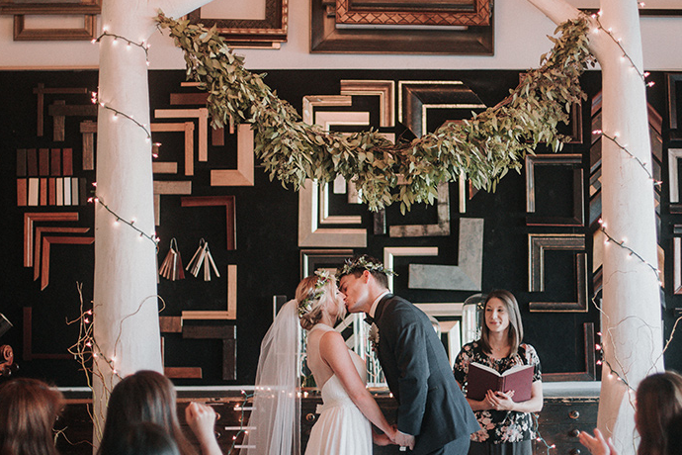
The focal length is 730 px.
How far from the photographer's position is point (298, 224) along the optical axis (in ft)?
14.8

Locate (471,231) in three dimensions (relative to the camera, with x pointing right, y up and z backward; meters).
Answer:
(0.81, -0.03, -4.51)

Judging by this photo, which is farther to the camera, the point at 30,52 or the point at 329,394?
the point at 30,52

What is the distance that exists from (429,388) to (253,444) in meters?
1.01

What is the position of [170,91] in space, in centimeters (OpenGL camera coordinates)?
(-106, 85, -456)

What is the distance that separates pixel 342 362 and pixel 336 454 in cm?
41

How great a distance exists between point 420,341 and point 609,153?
131cm

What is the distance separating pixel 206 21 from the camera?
15.0ft

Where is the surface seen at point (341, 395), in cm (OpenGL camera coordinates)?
(0, -78, -340)

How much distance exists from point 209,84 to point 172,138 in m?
1.08

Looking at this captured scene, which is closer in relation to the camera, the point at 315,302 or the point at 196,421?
the point at 196,421

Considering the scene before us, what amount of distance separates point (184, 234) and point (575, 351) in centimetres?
253

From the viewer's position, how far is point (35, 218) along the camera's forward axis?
453 cm

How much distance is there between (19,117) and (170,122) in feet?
3.10

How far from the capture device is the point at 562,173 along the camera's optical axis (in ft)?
14.9

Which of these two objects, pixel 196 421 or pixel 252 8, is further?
pixel 252 8

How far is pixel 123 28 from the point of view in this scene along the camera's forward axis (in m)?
3.31

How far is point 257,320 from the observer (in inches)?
177

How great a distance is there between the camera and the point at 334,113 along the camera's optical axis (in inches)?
178

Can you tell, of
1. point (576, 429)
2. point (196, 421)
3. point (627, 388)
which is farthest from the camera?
point (576, 429)

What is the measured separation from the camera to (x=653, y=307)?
135 inches

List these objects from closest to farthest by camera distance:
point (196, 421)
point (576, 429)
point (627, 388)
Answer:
point (196, 421), point (627, 388), point (576, 429)

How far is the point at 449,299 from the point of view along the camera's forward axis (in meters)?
4.49
